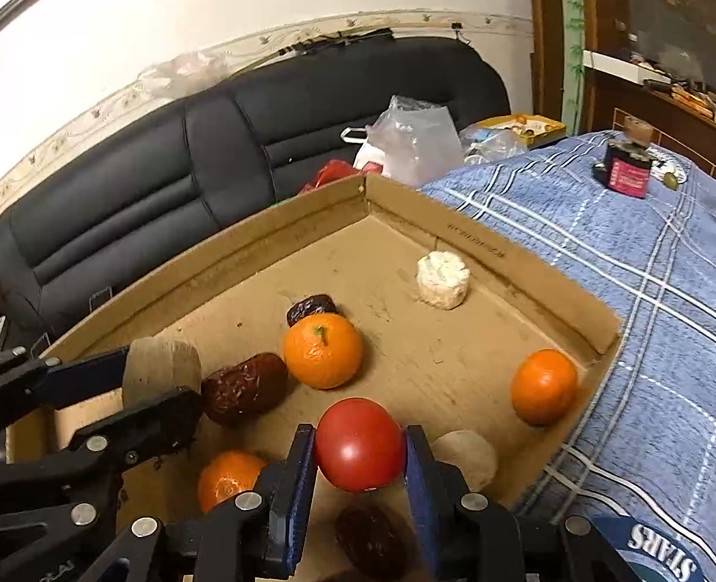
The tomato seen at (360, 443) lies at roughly 3.9 in from the camera.
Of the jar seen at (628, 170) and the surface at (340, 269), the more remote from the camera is the jar seen at (628, 170).
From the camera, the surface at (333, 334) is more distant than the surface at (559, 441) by 1.9 in.
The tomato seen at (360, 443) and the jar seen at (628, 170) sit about 14.9 in from each other.
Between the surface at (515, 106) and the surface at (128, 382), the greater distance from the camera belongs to the surface at (515, 106).
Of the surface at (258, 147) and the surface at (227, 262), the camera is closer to the surface at (227, 262).
